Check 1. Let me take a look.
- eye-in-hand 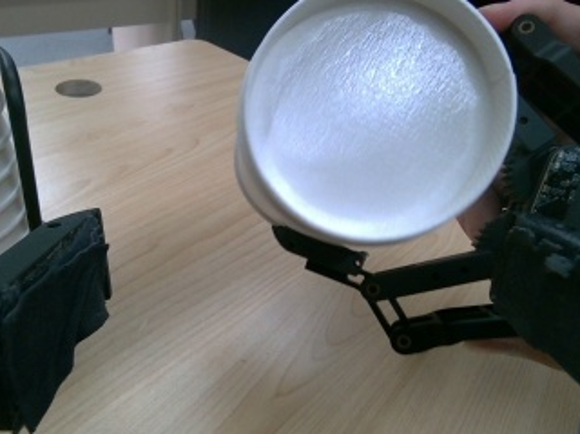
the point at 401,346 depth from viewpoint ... 16 centimeters.
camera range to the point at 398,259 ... 31 centimeters.
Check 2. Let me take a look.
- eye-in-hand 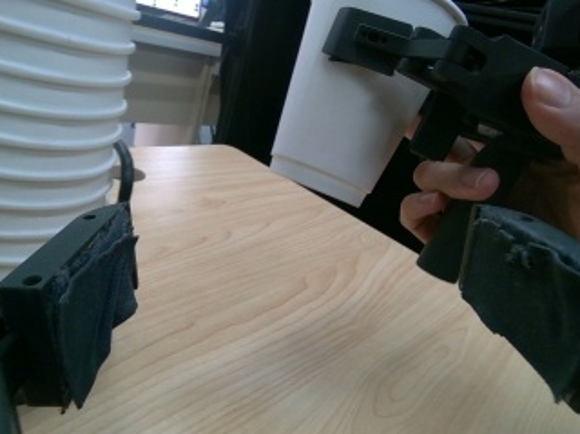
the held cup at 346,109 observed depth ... 21 centimeters.
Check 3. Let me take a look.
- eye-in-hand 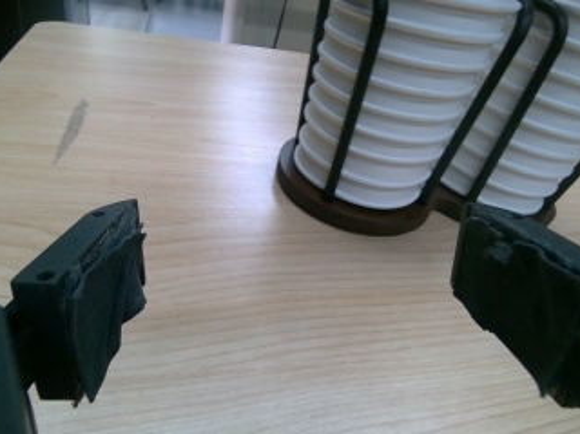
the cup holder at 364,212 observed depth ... 23 centimeters.
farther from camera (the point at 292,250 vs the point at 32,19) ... The point at 32,19.
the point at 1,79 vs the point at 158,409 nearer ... The point at 158,409.
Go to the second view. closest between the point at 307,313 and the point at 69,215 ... The point at 69,215.
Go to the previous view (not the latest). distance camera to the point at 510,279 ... 9 centimeters.
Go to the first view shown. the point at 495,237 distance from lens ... 15 centimeters.
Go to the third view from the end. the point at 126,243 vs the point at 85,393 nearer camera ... The point at 85,393.
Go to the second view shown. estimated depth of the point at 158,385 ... 23 centimeters.
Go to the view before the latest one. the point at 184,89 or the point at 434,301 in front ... The point at 434,301.
